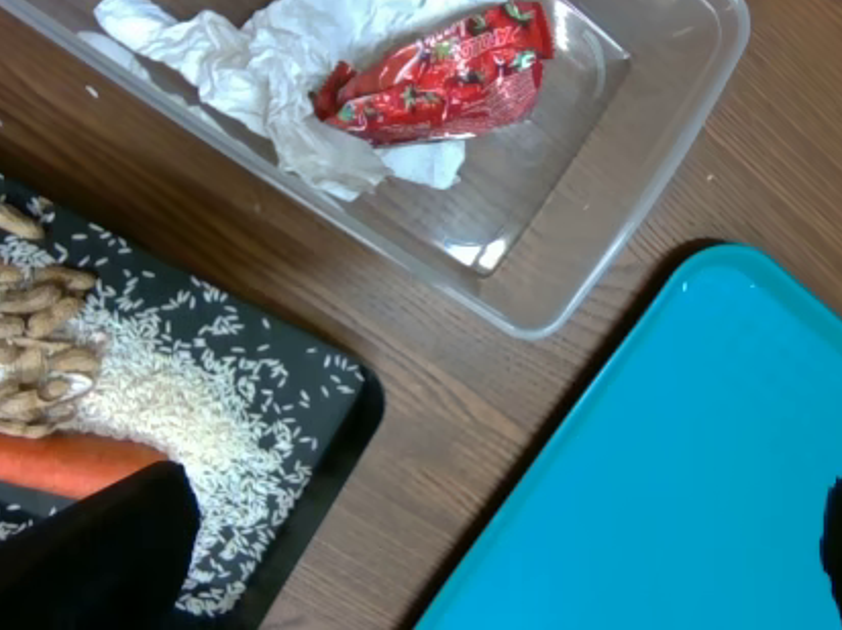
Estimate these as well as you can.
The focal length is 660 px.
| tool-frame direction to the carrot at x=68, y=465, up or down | down |
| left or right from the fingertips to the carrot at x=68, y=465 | left |
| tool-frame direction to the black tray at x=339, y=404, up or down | down |
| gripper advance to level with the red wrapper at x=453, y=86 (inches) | 9.5 |
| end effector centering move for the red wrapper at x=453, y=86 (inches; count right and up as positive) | [-1.1, 0.4] |
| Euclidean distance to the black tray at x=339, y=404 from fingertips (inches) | 11.5 |
